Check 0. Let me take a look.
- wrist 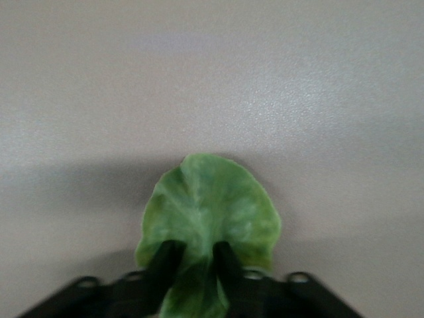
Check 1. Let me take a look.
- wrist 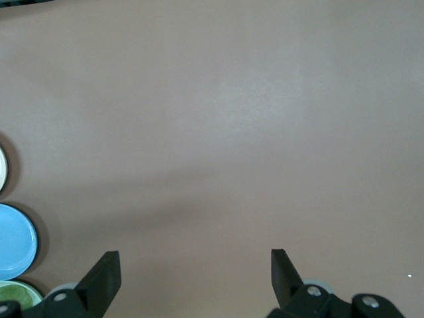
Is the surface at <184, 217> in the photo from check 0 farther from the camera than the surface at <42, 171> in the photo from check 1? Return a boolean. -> False
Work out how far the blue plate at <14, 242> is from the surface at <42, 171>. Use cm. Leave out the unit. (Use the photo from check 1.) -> 19.7
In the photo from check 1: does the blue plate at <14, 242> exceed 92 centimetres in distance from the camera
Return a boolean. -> False
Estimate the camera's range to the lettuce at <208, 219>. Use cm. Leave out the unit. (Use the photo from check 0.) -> 12.7
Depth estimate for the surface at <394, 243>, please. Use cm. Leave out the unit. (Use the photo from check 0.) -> 14.5
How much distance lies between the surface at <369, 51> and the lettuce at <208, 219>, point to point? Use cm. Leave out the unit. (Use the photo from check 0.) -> 12.6
